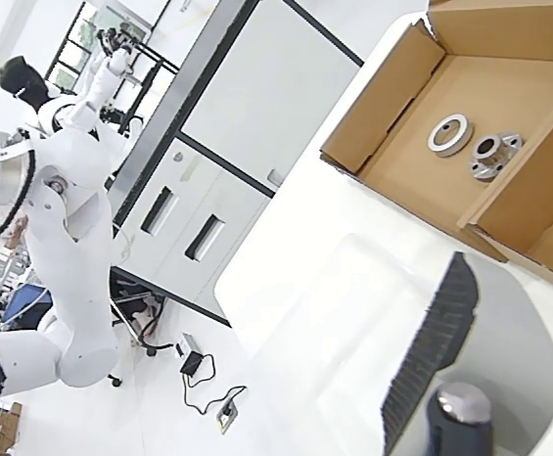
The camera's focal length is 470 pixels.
Operator: Tell which is farther away: the spot at pixel (x=128, y=22) or the spot at pixel (x=538, y=381).
Robot: the spot at pixel (x=128, y=22)
Operator: How far is the spot at pixel (x=331, y=79) from where the picture was taken, in mm?
Robot: 1108 mm
Operator: depth from camera for the spot at pixel (x=324, y=7)
Give it in mm.
Robot: 3449 mm
Operator: Roughly how much farther back than the spot at pixel (x=345, y=324) is the spot at pixel (x=238, y=91), in mm?
Robot: 453 mm
